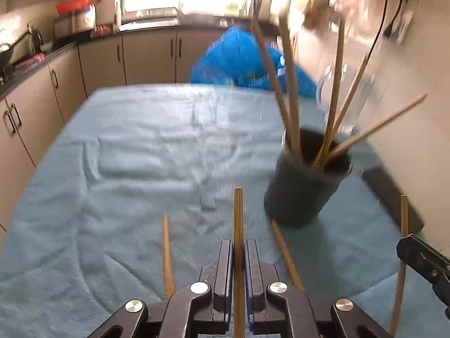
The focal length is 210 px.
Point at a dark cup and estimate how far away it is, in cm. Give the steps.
Pixel: (299, 189)
Edges: (274, 170), (336, 189)
Size in pixels = √((336 - 274)² + (189 - 170)²) = 65 px
Actual size ≈ 7.0 cm
Depth = focal length · actual size / size in pixels = 210 · 7.0 / 65 = 22.6 cm
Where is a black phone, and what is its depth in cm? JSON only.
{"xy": [379, 182], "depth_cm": 34.7}
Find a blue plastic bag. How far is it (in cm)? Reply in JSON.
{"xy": [232, 61], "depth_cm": 65.6}
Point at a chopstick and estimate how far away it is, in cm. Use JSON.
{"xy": [341, 149], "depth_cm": 21.5}
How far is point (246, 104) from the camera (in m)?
0.453
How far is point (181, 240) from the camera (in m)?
0.227
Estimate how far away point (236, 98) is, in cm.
46.3
